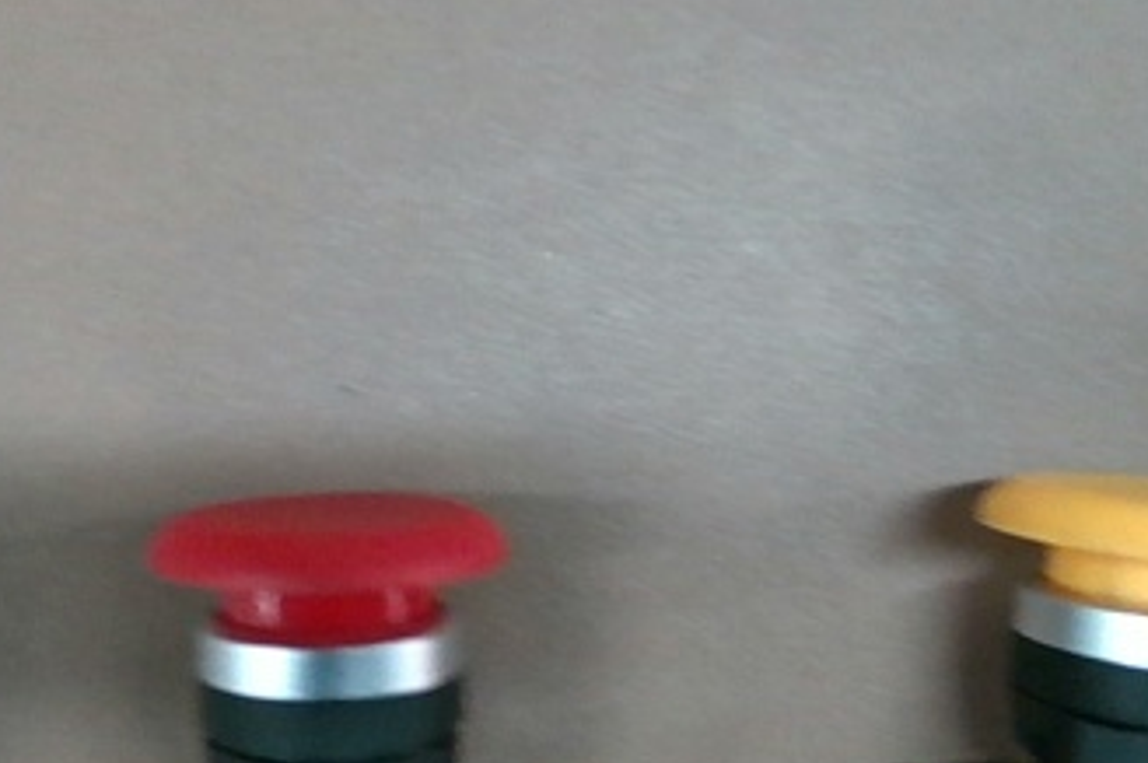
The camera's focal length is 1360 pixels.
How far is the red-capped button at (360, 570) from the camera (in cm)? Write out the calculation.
Real span ≈ 3.6 cm
Edge pixels: (152, 570), (495, 570)
Span in the image = 495 - 152 = 343 px
Distance = focal length × real span / span in the image = 1360 × 3.6 / 343 = 14.3 cm
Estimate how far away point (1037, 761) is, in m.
0.149
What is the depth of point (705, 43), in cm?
16.4
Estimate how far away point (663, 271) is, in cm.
16.5
